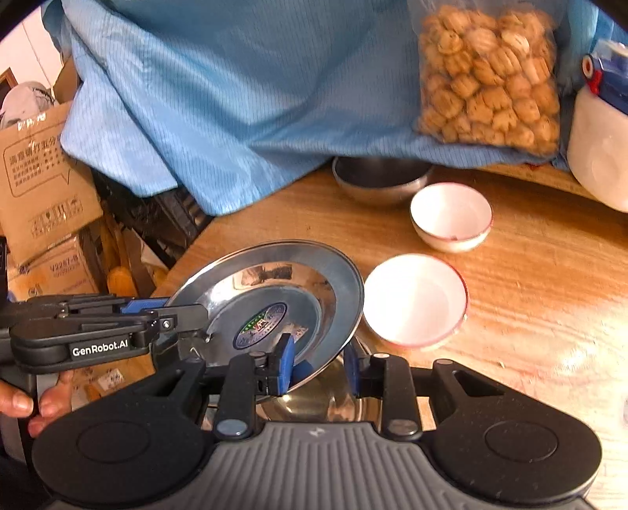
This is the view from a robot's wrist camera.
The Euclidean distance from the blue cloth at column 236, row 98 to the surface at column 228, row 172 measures 111 millimeters.
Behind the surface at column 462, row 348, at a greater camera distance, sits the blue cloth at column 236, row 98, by 121 millimeters.
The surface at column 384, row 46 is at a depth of 275 millimeters.
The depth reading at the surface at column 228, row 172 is 395 millimeters.
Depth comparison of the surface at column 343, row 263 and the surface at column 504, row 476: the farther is the surface at column 343, row 263.
